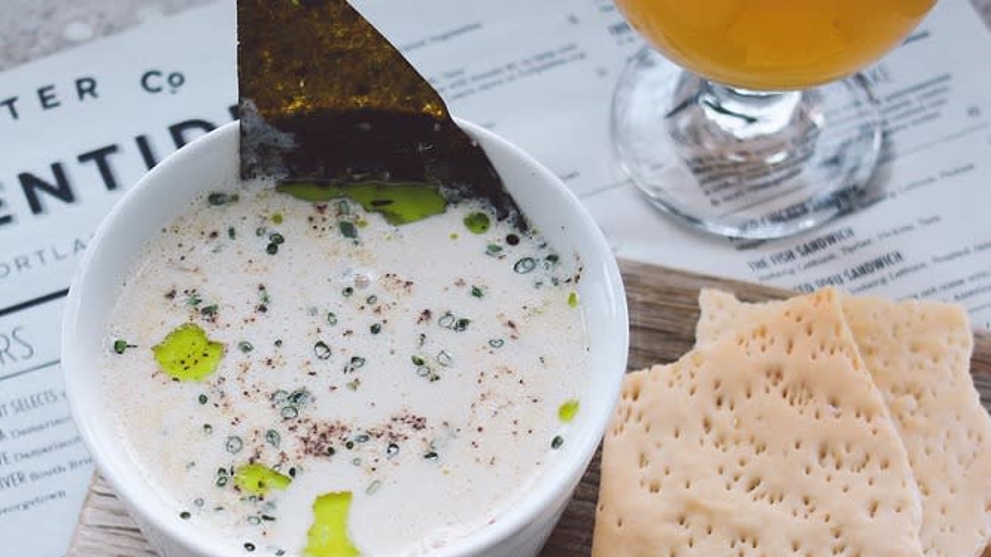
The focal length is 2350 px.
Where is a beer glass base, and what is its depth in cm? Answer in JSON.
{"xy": [742, 149], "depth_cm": 62.4}
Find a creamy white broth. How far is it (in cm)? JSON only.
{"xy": [349, 370], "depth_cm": 49.0}
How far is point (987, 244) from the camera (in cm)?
60.6
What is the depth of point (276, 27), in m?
0.506
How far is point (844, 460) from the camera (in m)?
0.511
